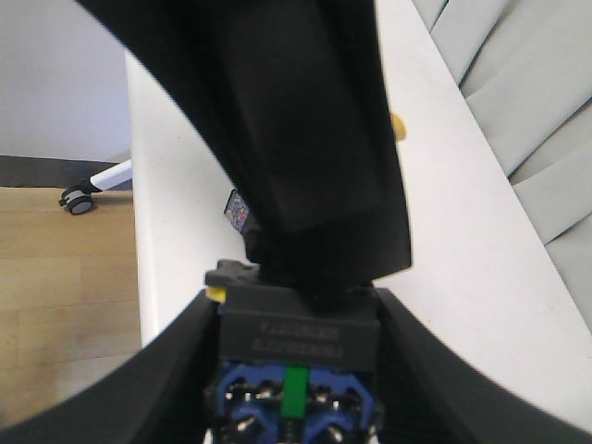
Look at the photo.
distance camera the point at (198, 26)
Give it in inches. The point at (198, 26) appears at a camera distance of 2.4 in.
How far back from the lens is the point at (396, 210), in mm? The range from the camera to the point at (396, 210) is 80 mm.
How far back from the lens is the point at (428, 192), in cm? The camera sees the point at (428, 192) at a depth of 52.4 cm.
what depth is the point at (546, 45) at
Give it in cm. The camera is separated from the point at (546, 45) by 52.7 cm.
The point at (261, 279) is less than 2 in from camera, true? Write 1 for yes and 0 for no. 0
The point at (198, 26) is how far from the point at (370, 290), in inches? The point at (198, 26) lies at a distance from the point at (370, 290) of about 2.6 in.
